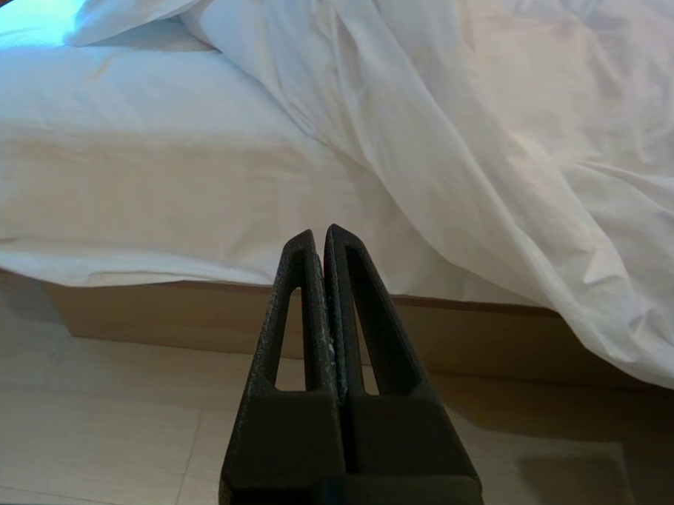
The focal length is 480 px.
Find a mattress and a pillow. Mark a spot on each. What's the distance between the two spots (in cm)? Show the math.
Mattress: pixel (108, 166), depth ≈ 66.9 cm
Pillow: pixel (101, 16), depth ≈ 72.2 cm
Gap across the image ≈ 23.9 cm
Depth gap = 72.2 - 66.9 = 5.3 cm
Total distance = sqrt(gap across the image^2 + depth gap^2) = sqrt(23.9^2 + 5.3^2) = 24.5 cm
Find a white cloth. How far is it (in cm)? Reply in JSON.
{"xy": [539, 112], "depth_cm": 54.8}
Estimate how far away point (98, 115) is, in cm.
64.4
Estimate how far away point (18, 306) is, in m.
1.125
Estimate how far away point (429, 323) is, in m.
0.847
